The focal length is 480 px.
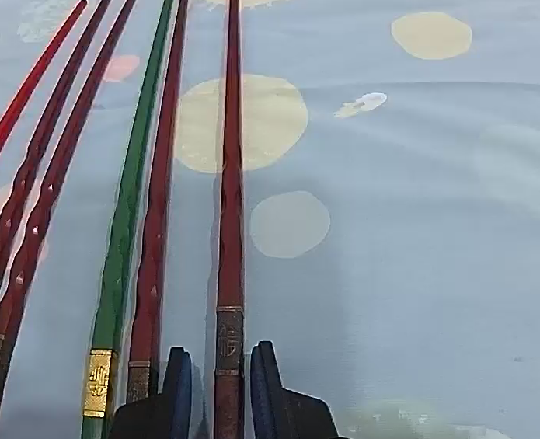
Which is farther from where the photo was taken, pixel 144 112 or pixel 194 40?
pixel 194 40

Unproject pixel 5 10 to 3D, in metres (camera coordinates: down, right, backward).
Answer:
(-0.147, -0.177, -0.271)

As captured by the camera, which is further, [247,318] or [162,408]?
[247,318]

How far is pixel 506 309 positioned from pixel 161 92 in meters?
0.151

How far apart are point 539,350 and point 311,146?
98 mm

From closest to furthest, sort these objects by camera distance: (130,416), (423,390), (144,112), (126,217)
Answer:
(130,416)
(423,390)
(126,217)
(144,112)

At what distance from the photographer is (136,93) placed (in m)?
0.193

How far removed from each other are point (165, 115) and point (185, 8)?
8.0cm

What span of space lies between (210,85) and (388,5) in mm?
93

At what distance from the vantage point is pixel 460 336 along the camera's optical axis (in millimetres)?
121

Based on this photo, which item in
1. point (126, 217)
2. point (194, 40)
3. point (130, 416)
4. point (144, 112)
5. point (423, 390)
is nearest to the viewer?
point (130, 416)

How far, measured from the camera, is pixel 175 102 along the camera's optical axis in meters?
0.185

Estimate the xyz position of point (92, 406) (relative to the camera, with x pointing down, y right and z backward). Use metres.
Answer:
(0.052, -0.049, -0.120)

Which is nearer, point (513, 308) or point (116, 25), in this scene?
point (513, 308)

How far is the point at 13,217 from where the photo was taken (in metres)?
0.162

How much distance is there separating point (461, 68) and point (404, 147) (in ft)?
0.165

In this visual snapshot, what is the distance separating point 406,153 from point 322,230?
41 mm

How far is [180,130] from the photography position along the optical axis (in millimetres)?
177

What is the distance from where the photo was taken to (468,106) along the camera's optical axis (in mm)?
164

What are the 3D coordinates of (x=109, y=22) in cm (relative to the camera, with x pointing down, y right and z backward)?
(-10.6, -8.3, -23.1)

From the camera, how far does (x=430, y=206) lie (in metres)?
0.144

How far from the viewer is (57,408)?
123 mm

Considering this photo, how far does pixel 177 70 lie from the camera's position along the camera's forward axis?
19.5cm
